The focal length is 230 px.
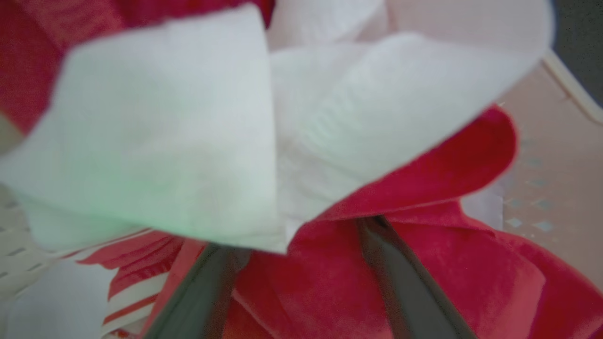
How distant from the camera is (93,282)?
4.87 inches

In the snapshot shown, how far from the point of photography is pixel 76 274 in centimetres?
12.1

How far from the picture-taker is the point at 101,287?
0.410 ft

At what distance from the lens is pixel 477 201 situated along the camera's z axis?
0.475 ft

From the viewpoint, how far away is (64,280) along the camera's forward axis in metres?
0.12
